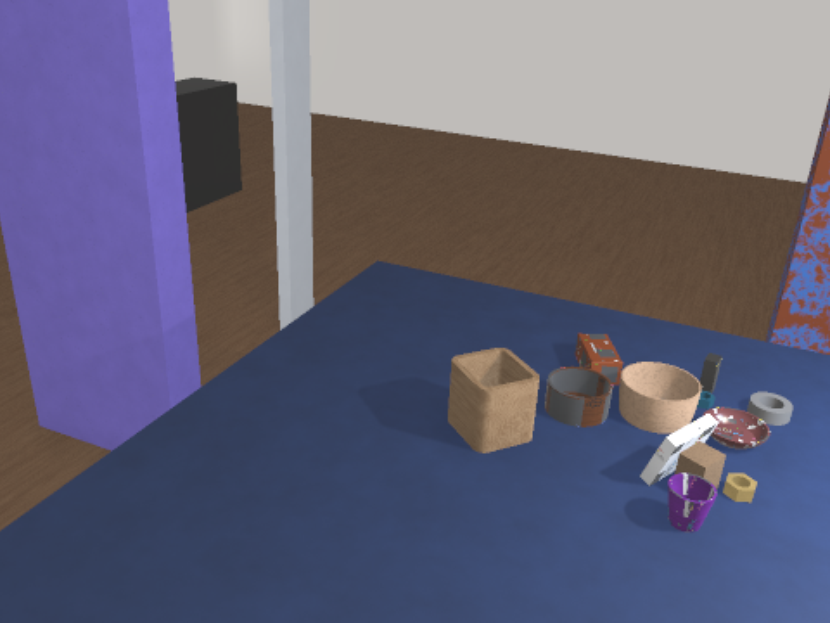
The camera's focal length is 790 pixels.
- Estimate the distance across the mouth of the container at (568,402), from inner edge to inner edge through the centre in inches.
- 3.1 in.
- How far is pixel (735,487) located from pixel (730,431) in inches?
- 5.5 in.
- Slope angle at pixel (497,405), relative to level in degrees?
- 90°.
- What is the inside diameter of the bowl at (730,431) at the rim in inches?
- 3.1 in.
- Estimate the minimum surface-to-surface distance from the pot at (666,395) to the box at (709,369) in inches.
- 2.0 in.
